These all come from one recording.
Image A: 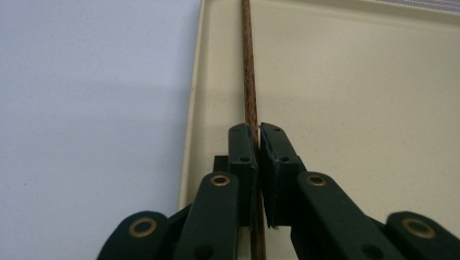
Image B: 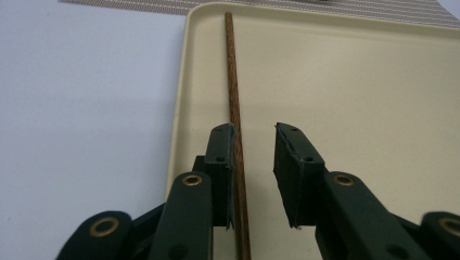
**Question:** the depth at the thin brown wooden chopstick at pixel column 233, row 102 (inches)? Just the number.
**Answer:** 5.9

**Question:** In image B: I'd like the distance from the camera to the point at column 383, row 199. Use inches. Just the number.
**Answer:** 5.1

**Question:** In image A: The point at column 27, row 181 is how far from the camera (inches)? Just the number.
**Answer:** 3.9

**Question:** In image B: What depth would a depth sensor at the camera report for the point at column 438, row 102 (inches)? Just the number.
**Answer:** 7.3

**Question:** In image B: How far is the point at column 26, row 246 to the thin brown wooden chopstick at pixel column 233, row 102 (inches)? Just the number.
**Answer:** 4.7

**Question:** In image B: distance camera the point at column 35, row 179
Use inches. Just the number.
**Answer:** 4.3

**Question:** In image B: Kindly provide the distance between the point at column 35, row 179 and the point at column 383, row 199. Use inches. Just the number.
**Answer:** 7.0

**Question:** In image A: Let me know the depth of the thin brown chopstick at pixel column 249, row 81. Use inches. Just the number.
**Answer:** 5.8

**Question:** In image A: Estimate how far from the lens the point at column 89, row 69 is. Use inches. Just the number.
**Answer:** 5.4

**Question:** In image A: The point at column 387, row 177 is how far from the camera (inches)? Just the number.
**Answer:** 5.0

